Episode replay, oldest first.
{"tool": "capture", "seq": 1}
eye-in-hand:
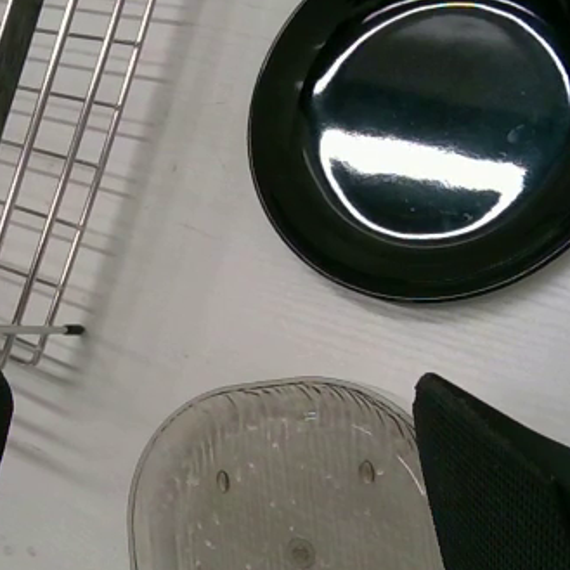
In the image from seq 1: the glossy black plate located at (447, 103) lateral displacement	right: 8.8 cm
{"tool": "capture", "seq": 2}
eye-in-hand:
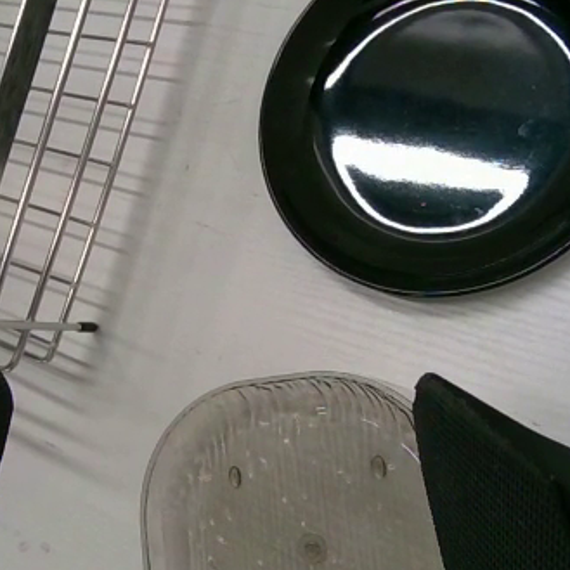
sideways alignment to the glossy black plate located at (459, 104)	right: 9.3 cm
